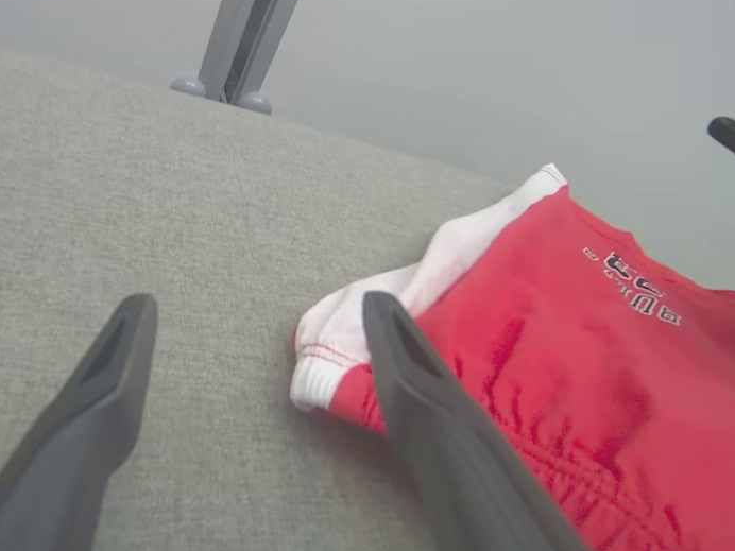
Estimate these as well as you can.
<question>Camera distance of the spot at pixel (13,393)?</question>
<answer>approximately 11.4 centimeters</answer>
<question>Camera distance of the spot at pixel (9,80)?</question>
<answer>approximately 19.6 centimeters</answer>
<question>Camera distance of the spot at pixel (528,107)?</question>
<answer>approximately 69.1 centimeters</answer>
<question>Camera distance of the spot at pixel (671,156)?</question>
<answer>approximately 81.5 centimeters</answer>
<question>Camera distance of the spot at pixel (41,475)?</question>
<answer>approximately 5.9 centimeters</answer>
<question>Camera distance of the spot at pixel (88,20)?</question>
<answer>approximately 45.9 centimeters</answer>
